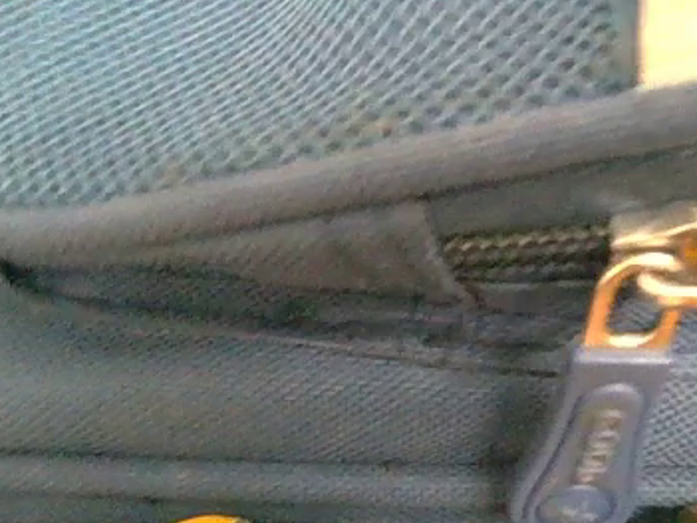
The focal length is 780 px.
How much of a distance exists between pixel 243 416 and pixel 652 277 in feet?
0.168

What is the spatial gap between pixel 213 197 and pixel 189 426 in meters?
0.037

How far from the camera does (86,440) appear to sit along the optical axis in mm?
104

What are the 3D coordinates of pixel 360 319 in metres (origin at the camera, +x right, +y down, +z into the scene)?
(0.002, 0.007, 0.091)

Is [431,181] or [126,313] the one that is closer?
[431,181]

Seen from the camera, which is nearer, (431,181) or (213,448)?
(431,181)

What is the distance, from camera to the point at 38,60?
0.090m

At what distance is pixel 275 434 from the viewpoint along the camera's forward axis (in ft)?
0.313

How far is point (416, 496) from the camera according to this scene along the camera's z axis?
95 mm

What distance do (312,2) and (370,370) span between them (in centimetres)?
4.2

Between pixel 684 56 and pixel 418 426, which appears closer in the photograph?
pixel 684 56

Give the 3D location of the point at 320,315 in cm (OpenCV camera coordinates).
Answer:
(-0.3, 0.6, 9.2)

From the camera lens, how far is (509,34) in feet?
0.210

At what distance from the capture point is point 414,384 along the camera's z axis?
0.092m

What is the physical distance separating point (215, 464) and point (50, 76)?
1.92 inches

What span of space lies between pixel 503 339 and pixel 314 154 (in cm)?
3.3

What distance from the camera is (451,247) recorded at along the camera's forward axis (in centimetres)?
7.2

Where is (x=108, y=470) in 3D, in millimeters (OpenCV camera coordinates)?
(-30, 27, 104)

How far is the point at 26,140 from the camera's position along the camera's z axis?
8.3cm

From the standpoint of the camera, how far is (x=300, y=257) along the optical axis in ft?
0.245
